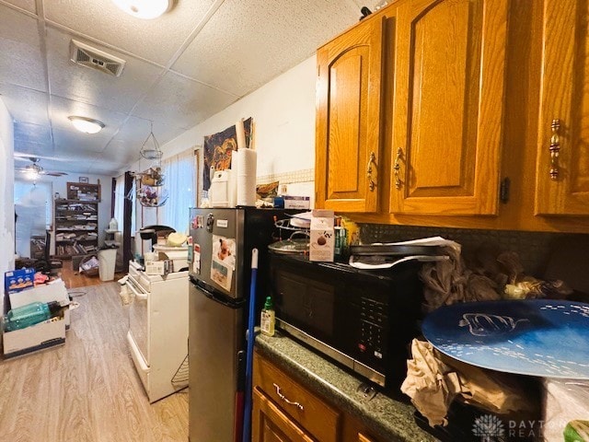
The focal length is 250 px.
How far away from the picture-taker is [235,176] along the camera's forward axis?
1318 millimetres

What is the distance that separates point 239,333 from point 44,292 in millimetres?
3009

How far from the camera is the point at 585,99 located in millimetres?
563

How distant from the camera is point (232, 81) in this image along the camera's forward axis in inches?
74.2

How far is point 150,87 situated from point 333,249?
2.01m

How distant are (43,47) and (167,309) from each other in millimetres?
1836

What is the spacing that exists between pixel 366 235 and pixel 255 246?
1.96 feet

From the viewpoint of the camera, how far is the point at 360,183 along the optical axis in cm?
99

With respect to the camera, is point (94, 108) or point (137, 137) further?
point (137, 137)

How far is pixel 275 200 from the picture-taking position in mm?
1411

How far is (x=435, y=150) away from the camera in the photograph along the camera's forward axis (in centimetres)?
78

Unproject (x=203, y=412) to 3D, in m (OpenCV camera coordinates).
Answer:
(-0.50, 1.05, 1.39)

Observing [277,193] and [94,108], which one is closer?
[277,193]

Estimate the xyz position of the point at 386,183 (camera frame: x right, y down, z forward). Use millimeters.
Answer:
(336, -137, 922)

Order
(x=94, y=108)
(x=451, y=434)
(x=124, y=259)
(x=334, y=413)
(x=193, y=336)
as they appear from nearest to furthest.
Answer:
(x=451, y=434) → (x=334, y=413) → (x=193, y=336) → (x=94, y=108) → (x=124, y=259)

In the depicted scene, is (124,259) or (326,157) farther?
(124,259)

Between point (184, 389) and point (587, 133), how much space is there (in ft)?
8.69

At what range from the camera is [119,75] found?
5.96ft

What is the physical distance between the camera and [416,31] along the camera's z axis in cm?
83

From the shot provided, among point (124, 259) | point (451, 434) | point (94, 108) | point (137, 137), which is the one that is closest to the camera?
point (451, 434)

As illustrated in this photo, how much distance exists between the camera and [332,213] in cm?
93

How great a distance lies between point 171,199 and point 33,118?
5.23 feet

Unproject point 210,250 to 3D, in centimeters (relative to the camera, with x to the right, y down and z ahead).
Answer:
(-45, 16, 134)
